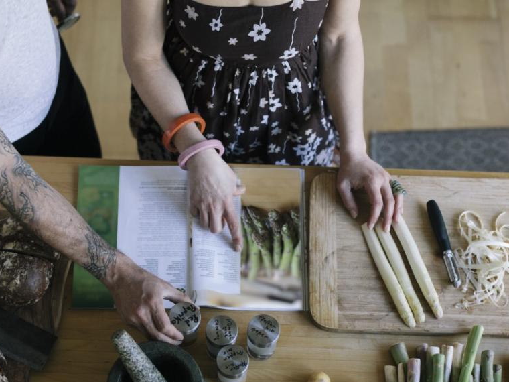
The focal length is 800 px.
depth to the cookbook page at (x=155, y=220) - 1.56 m
the surface at (x=153, y=84) distance from viewpoint - 1.59 m
est. distance the cookbook page at (x=155, y=220) to the open cookbook at (x=193, y=247) - 0.10 m
closer one (the open cookbook at (x=193, y=247), the surface at (x=88, y=147)) - the open cookbook at (x=193, y=247)
the surface at (x=331, y=330) depth estimate - 1.45 m
camera depth of the surface at (x=305, y=17) - 1.51 m
